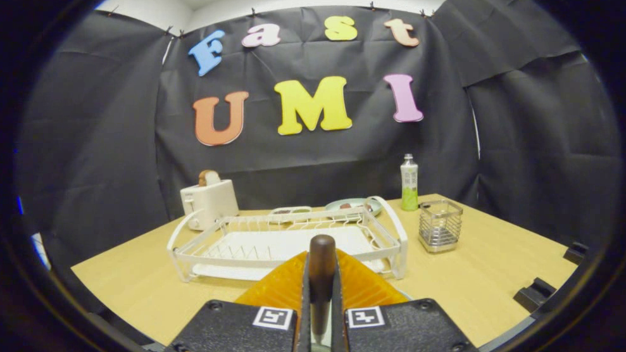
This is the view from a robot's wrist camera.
A straight line from the white cap at x=407, y=156 to pixel x=434, y=55 would be 86 centimetres long.
A straight line from the dark brown wooden handle at x=321, y=276 to the flat white drip tray at x=284, y=244 would be 39 centimetres long.
A straight line from pixel x=391, y=99 to pixel x=466, y=75 would be 55 centimetres long.
A straight line from pixel x=346, y=175 to pixel x=459, y=81 would be 94 centimetres long.
A straight line from pixel x=254, y=78 to pixel x=309, y=171 would be 60 centimetres long.
The depth at the dark brown wooden handle at x=321, y=276 is 10 centimetres.
The camera is separated from the white cap at x=407, y=156 by 65 centimetres.
